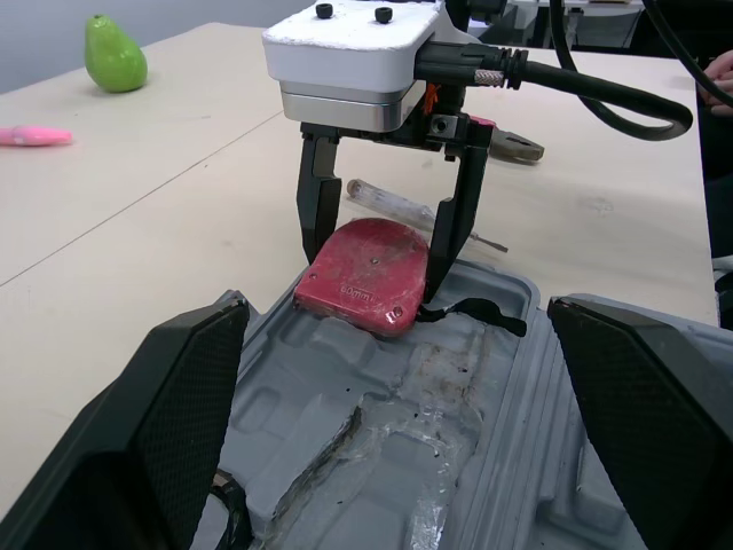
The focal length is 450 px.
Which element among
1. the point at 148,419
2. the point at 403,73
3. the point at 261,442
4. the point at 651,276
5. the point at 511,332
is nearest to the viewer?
the point at 148,419

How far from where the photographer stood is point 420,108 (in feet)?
0.598

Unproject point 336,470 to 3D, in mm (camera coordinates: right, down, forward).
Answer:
(-9, 70, 165)

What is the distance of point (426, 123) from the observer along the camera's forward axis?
191mm

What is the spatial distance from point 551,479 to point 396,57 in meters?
0.146

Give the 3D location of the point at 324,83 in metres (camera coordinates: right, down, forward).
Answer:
(-0.011, -0.062, 0.141)

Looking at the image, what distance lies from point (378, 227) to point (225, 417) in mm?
169

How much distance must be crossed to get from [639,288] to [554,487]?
143 mm

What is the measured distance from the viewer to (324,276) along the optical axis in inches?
8.81

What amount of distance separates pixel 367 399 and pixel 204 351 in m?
0.121

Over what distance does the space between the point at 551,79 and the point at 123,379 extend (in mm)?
144

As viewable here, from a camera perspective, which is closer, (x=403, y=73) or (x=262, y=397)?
(x=403, y=73)

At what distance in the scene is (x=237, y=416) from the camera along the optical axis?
0.182 m

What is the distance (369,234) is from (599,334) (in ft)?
0.546

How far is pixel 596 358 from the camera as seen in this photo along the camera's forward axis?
82 mm

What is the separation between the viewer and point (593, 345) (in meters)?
0.083

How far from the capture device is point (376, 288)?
0.709 feet

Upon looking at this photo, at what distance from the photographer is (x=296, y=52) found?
0.138 meters

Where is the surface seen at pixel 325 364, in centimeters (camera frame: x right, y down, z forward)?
(-1.6, 3.8, 20.1)

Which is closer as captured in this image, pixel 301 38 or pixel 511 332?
pixel 301 38

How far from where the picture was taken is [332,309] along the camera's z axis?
215mm

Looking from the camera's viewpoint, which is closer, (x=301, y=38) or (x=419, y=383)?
(x=301, y=38)

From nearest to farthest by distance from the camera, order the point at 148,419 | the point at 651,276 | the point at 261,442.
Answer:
1. the point at 148,419
2. the point at 261,442
3. the point at 651,276
